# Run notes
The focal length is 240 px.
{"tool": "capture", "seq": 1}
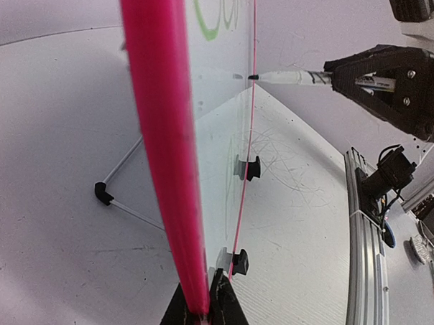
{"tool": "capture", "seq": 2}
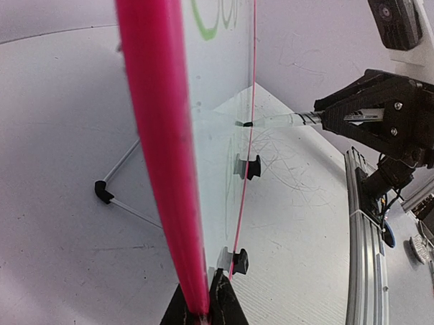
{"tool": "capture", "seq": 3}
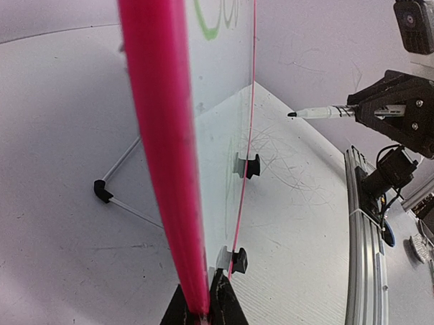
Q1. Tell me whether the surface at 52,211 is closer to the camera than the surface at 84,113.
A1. Yes.

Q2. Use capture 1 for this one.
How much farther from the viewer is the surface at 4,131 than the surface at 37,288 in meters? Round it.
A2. 0.06 meters.

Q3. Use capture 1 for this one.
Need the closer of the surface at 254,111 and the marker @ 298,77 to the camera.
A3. The marker @ 298,77.

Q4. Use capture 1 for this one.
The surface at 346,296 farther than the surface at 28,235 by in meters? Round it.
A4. 0.14 meters.

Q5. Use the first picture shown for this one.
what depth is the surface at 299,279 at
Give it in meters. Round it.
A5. 0.28 meters.

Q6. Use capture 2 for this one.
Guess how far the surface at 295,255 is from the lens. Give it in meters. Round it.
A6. 0.30 meters.

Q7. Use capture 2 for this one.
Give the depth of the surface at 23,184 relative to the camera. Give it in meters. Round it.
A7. 0.18 meters.

